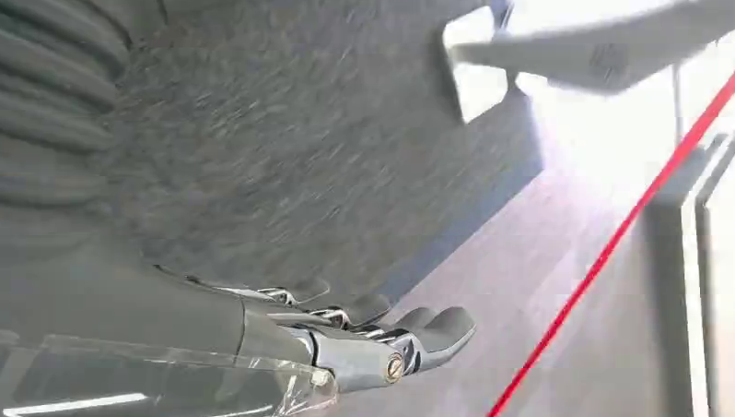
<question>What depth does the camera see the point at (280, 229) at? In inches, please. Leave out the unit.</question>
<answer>43.4</answer>
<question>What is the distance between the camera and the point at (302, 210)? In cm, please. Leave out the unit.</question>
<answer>113.3</answer>
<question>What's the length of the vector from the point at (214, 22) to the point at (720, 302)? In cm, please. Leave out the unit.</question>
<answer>339.3</answer>
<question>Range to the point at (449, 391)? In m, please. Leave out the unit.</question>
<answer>1.580</answer>
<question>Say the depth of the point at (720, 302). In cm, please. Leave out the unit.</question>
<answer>262.7</answer>
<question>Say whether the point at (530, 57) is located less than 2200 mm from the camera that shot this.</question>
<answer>Yes</answer>
